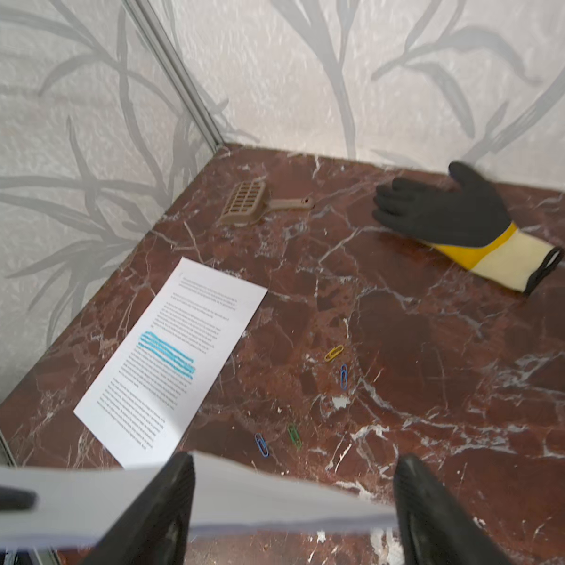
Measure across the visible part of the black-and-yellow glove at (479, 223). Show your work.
Physical span ~ 23.3 cm
Edge pixels: (396, 179), (556, 265)
Span in the image = sqrt((556 - 396)**2 + (265 - 179)**2) = 182 px
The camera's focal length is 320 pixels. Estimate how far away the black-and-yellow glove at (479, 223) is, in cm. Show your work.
Depth = focal length * physical span / span in the image = 320 * 23.3 / 182 = 41.0 cm
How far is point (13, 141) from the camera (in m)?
0.544
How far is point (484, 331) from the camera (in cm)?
36.6
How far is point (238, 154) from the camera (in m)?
0.739
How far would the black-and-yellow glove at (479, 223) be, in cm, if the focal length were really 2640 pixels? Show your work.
Depth = focal length * physical span / span in the image = 2640 * 23.3 / 182 = 338.0 cm
